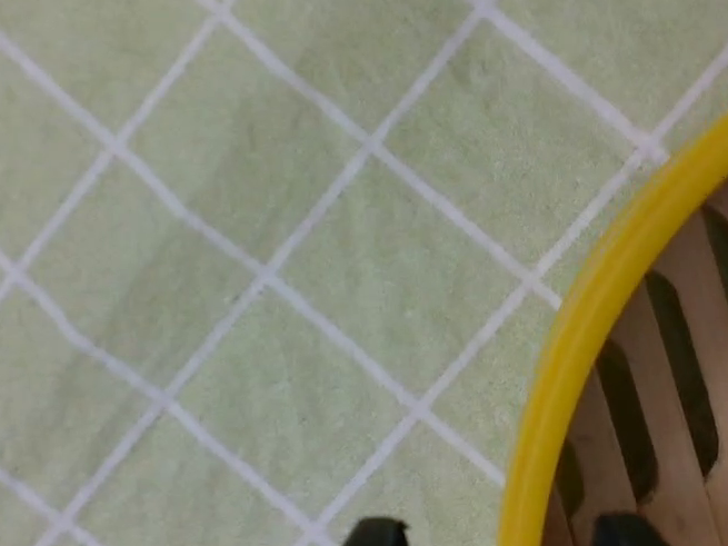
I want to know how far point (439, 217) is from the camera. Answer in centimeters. 23 cm
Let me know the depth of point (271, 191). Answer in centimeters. 23 cm
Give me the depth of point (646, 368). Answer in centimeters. 19 cm
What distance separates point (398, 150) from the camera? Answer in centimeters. 23 cm
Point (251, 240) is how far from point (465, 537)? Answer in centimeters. 8 cm
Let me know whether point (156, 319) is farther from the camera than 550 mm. No
